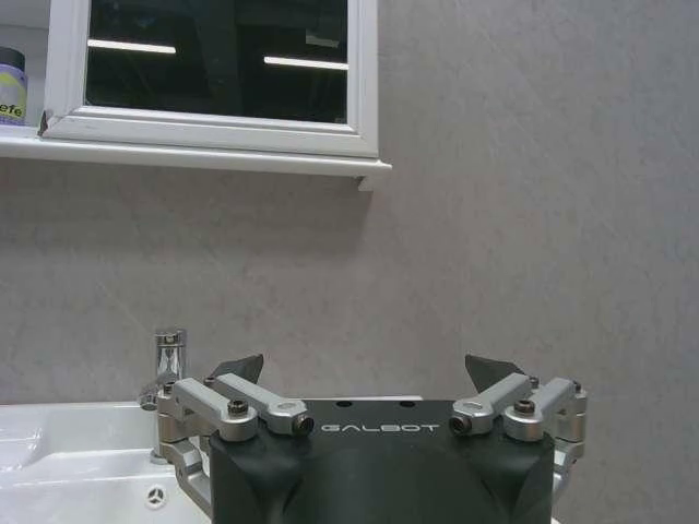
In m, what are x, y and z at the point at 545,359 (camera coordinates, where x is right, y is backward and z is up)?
(0.377, -0.794, -0.178)

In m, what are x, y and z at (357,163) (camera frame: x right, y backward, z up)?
(0.020, -0.647, 0.156)

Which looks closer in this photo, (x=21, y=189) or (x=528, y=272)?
(x=21, y=189)

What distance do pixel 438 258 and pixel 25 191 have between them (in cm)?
70.0

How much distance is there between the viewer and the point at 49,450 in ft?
2.025

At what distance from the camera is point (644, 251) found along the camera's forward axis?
843 millimetres

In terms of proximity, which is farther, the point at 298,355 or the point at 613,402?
the point at 613,402

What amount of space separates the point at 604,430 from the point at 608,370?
0.372 ft

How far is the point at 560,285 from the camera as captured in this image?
0.811 metres

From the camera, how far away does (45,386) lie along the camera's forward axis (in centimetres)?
65.7

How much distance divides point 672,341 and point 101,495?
1.022 meters

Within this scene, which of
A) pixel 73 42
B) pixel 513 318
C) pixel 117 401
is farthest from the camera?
pixel 513 318

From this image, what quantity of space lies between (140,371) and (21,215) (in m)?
0.314

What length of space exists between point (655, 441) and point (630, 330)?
0.218 metres

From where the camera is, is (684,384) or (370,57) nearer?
(370,57)

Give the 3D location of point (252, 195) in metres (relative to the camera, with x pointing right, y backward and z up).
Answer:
(-0.159, -0.733, 0.120)

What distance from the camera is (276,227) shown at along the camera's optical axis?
0.735 metres

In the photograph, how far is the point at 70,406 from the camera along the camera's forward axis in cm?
64.5

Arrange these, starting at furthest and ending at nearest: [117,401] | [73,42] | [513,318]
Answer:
[513,318]
[117,401]
[73,42]

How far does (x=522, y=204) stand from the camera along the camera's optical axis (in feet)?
2.665

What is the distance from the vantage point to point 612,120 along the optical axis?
85.8 centimetres

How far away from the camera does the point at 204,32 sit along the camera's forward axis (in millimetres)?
663

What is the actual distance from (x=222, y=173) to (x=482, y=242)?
486 mm
